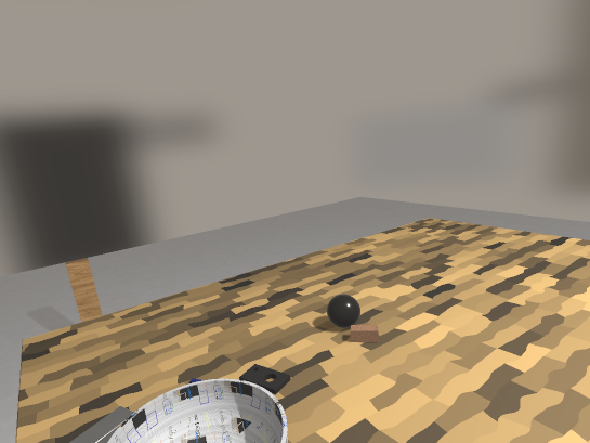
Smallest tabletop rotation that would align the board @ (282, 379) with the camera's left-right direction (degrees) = 33
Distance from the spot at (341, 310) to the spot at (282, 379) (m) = 0.187
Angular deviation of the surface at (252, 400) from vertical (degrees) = 12
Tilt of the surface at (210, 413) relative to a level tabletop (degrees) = 55
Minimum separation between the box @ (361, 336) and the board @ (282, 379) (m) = 0.147
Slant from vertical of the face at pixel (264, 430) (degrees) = 39
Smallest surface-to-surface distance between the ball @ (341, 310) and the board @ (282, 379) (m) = 0.161
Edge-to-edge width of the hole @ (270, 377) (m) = 0.021
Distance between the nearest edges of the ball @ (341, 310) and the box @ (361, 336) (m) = 0.010
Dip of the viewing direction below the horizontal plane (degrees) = 13
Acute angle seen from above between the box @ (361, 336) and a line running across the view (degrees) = 11
